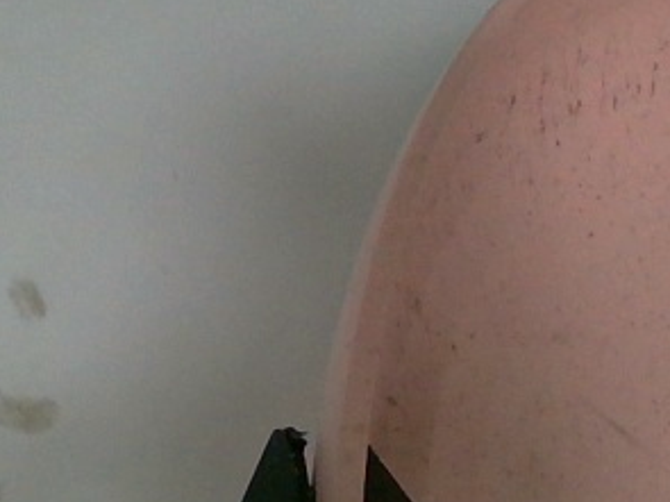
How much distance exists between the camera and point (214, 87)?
0.278 m

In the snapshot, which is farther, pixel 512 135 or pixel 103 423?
pixel 103 423

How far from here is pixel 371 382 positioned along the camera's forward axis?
0.291 ft

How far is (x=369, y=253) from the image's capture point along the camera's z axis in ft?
0.306

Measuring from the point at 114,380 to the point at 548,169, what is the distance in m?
0.131

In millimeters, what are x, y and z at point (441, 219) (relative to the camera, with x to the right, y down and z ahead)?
(15, -5, 133)

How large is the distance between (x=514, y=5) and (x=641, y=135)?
0.154 feet

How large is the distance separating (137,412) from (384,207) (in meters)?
0.150

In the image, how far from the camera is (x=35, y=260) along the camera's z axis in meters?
0.240

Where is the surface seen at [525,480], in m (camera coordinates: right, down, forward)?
(0.026, 0.032, 0.130)

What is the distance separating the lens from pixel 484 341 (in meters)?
0.132

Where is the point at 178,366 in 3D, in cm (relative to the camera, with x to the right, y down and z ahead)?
(-4.1, 3.0, 23.5)

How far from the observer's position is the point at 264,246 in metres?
0.257

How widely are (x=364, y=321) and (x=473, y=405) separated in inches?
1.75

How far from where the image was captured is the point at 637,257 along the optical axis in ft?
0.508

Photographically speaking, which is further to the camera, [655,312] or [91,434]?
[91,434]

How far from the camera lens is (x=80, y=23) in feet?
0.918

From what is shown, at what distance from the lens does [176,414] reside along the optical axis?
0.753 ft

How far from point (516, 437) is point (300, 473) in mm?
52

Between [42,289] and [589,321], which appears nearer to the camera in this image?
[589,321]

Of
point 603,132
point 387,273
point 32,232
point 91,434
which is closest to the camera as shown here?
point 387,273

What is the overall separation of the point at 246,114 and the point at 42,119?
0.062m

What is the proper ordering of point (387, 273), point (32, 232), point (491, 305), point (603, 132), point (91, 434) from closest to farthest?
point (387, 273) → point (491, 305) → point (603, 132) → point (91, 434) → point (32, 232)
